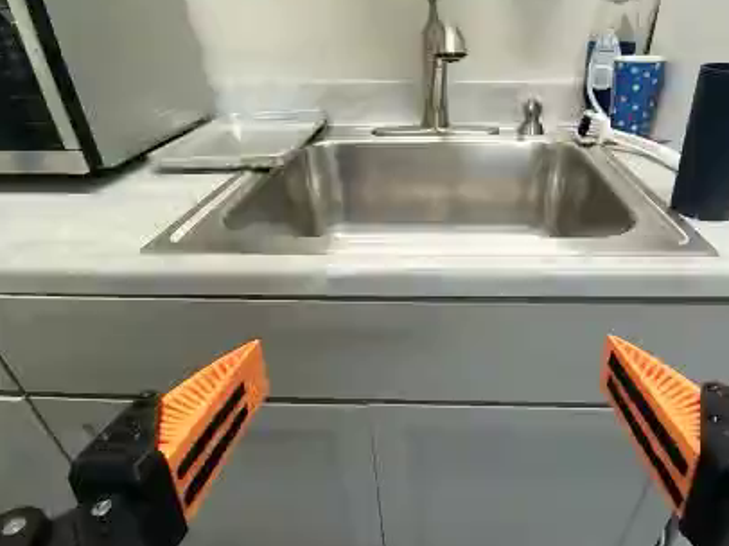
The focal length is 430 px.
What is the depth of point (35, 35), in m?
0.516
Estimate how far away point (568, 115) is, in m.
0.935
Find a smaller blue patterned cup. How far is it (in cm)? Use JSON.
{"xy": [638, 92], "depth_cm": 75.9}
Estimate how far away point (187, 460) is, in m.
0.126
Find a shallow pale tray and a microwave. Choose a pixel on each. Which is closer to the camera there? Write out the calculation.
Shallow pale tray: at (237, 140), depth ≈ 79.2 cm
Microwave: at (106, 45), depth ≈ 61.9 cm
Depths: 61.9 < 79.2
Closer to the camera: microwave
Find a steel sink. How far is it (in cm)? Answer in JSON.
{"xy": [440, 191], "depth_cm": 87.8}
